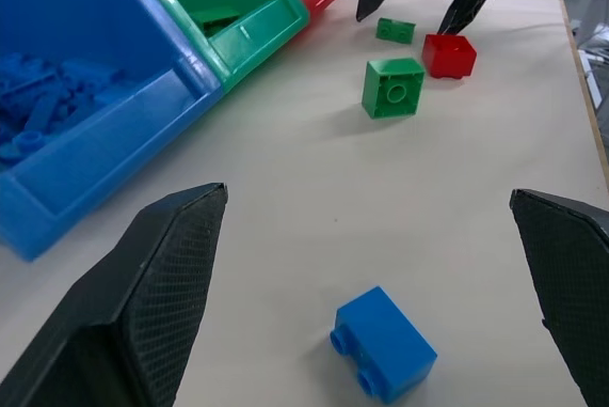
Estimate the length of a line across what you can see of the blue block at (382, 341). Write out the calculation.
True span: about 2.3 cm
Opposite edges: (356, 364), (408, 320)
Span in pixels = sqrt((408 - 356)^2 + (364 - 320)^2) = 68 px
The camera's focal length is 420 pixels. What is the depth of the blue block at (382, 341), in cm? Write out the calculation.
Depth = focal length * true span / span in pixels = 420 * 2.3 / 68 = 14.2 cm
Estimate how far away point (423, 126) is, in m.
0.27
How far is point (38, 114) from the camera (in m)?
0.21
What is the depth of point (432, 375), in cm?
15.0
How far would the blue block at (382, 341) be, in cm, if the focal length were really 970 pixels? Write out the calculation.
Depth = focal length * true span / span in pixels = 970 * 2.3 / 68 = 32.8 cm
